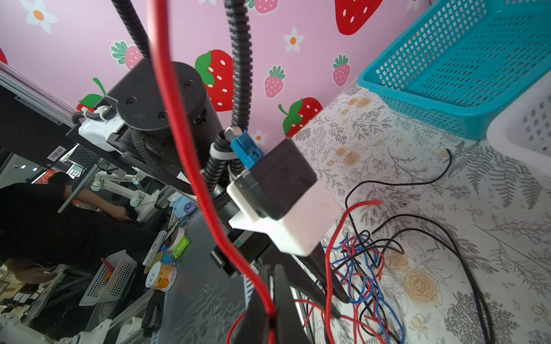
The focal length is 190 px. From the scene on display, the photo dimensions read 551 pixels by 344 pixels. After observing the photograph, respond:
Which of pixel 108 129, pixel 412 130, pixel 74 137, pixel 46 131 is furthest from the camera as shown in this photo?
pixel 46 131

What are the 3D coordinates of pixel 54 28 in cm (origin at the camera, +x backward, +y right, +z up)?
(-46.4, -52.4, 31.4)

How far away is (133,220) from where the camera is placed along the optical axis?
1.237 metres

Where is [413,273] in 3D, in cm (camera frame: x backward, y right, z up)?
(-27.9, 20.5, -14.5)

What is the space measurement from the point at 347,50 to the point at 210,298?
80.0cm

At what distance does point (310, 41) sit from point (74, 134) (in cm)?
60.7

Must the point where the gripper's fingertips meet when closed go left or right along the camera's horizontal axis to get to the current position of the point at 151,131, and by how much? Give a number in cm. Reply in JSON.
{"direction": "left", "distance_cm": 7.1}

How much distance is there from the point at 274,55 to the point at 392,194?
0.487 meters

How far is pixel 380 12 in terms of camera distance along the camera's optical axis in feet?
1.943

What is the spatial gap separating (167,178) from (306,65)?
23.00 inches

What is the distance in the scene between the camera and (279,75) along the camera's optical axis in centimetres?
62.7

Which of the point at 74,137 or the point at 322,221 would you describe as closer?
the point at 322,221

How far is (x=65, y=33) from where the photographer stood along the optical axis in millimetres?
473

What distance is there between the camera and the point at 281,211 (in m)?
0.078

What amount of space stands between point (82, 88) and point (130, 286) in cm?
106.7

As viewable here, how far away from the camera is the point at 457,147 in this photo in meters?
0.332

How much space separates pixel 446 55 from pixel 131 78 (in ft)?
2.004

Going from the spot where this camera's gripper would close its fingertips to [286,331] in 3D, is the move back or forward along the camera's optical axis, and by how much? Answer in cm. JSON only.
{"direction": "back", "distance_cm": 3.6}

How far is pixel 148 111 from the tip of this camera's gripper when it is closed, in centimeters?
11.6

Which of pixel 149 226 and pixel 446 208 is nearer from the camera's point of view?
pixel 446 208

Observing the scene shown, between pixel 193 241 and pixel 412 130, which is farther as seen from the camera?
pixel 193 241

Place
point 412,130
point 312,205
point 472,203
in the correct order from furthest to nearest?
point 412,130, point 472,203, point 312,205

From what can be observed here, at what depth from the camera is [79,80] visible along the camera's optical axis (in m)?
0.527

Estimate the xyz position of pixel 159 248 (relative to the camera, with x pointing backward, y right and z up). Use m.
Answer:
(-0.750, -0.437, -0.297)

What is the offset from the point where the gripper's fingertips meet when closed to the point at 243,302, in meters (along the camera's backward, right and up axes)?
(-0.338, -0.063, -0.234)

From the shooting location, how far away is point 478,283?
0.775ft

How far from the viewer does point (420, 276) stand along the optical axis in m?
0.273
